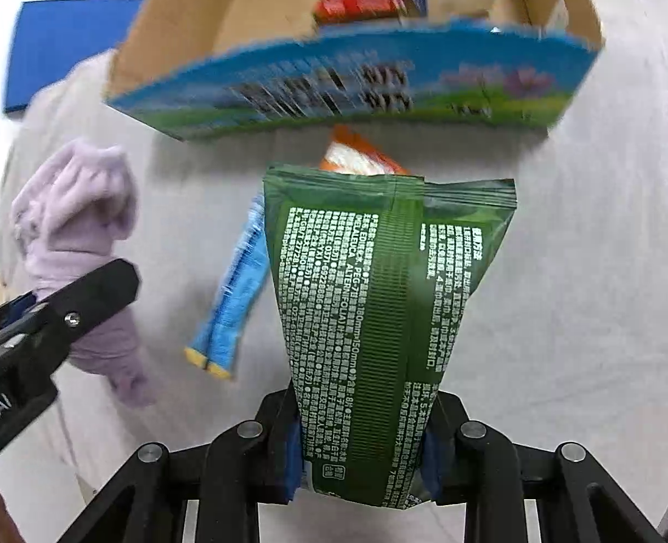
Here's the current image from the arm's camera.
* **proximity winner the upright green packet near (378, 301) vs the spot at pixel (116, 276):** the upright green packet near (378, 301)
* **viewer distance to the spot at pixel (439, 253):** 67 mm
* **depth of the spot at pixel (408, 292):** 67 mm
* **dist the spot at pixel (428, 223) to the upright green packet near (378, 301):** 20 mm
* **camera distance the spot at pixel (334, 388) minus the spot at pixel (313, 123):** -165 mm
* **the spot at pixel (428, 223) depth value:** 69 mm
